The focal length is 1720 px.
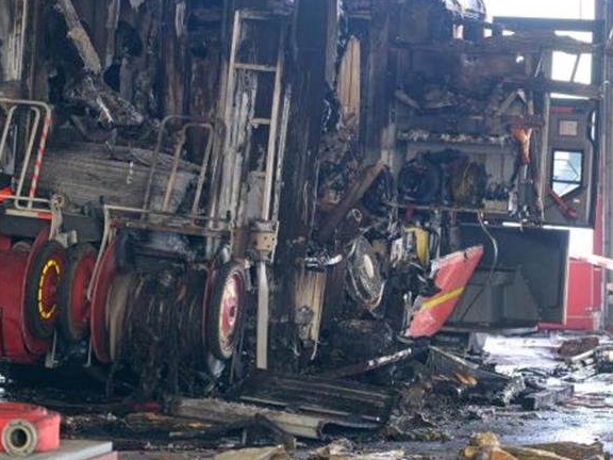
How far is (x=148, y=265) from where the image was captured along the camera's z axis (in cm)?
1215

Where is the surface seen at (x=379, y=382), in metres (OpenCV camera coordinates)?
(0.55, 1.15, 13.01)

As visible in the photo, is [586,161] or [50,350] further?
[586,161]

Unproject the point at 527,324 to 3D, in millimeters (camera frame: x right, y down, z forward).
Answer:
(2051, 875, 16040)

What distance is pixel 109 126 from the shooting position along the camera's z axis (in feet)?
40.5

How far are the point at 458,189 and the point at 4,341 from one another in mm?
4581

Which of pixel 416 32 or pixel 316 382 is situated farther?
pixel 416 32

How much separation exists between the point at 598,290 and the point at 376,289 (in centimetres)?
898

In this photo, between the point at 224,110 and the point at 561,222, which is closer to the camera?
the point at 224,110

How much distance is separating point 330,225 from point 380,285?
98 cm

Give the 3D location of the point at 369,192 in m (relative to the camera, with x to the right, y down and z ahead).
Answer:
(0.49, -0.29, 13.20)

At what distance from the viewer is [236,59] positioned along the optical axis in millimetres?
12313

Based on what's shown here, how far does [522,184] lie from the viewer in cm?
1494

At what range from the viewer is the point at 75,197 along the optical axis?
1207 centimetres

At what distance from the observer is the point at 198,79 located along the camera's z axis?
12717 mm

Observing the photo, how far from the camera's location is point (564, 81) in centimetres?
1490

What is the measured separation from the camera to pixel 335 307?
42.5ft

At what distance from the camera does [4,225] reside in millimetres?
11917

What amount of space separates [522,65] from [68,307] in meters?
5.07

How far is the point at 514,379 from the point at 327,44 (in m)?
3.18

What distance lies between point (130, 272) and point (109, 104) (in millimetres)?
1394
